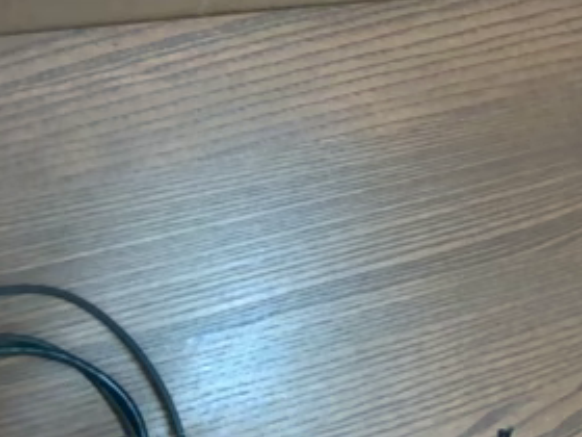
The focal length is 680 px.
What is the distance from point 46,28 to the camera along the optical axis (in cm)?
36.4

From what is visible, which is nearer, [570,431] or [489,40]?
[570,431]

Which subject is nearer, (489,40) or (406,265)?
(406,265)

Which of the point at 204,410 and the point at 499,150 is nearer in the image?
the point at 204,410

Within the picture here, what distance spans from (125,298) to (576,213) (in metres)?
0.282

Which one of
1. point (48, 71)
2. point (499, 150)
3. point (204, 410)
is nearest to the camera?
point (204, 410)

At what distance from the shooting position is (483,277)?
396 millimetres

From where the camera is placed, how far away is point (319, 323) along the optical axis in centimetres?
36.4

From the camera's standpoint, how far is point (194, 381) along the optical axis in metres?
0.341

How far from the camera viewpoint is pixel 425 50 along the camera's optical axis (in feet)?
1.388

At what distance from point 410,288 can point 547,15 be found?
8.69 inches

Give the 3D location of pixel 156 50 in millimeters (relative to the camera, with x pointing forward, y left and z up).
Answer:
(378, 73, 92)

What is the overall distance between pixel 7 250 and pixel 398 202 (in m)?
0.210

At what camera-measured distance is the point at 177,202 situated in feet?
1.184

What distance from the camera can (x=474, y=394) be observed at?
37.7 cm

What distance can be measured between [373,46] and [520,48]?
107 mm

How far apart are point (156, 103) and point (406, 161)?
0.147 m

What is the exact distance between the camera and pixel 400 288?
38.1 cm

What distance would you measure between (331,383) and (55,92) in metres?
0.210

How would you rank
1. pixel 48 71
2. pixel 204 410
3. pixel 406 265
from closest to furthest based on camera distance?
pixel 204 410
pixel 48 71
pixel 406 265

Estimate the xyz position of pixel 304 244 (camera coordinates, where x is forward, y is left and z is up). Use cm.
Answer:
(37.3, -0.8, -1.5)

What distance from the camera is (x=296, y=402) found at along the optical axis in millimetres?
351

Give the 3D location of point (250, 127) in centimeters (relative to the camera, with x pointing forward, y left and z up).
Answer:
(38.2, 2.2, 5.0)
